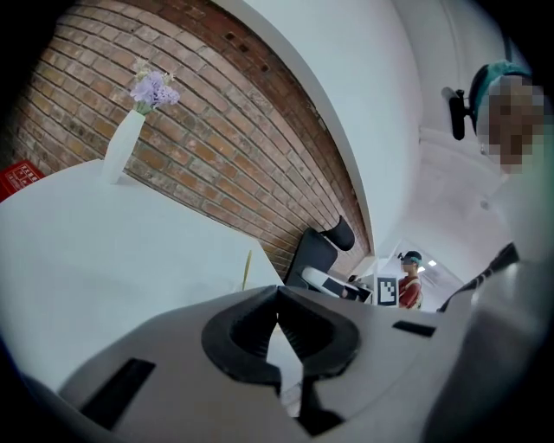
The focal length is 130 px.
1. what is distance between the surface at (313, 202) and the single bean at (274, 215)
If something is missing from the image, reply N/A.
N/A
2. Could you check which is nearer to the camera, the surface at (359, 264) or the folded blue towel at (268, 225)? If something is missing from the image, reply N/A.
N/A
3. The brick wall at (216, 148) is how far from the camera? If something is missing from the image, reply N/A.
Looks like 43.1 cm.
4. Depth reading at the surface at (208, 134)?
Looks like 39.1 cm.
